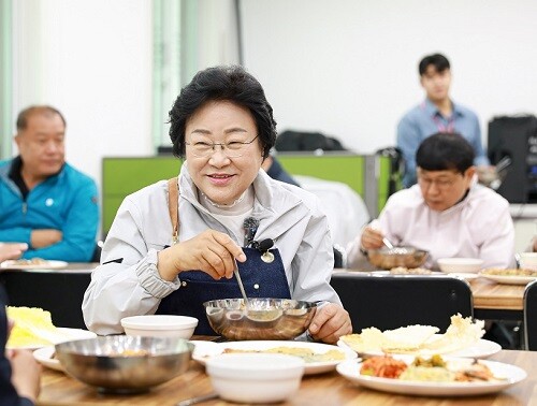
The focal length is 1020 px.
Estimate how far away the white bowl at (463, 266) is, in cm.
376.0
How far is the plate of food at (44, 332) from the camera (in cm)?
197.9
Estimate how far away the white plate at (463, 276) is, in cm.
365.3
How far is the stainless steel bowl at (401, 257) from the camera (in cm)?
386.3
